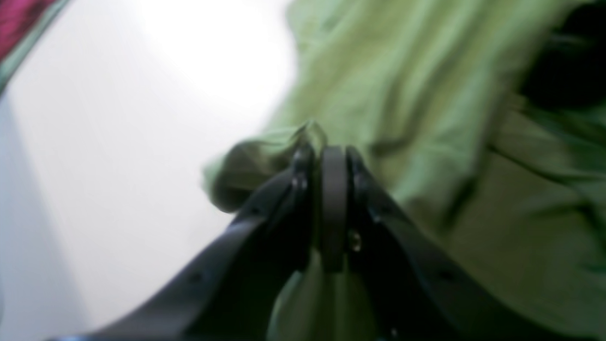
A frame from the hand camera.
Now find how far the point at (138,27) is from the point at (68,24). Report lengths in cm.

24.6 cm

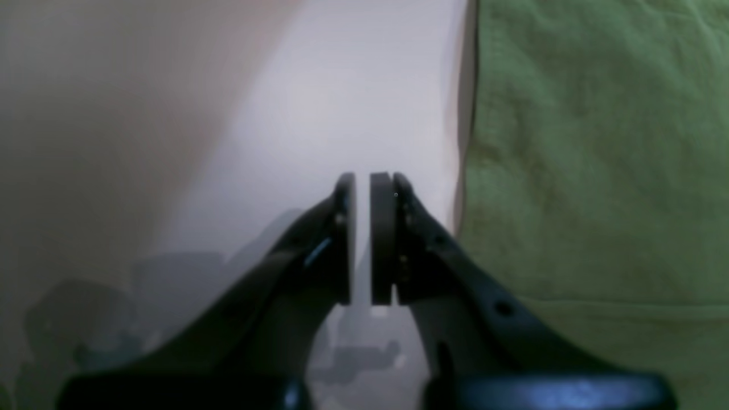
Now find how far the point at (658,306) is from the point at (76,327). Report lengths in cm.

34.3 cm

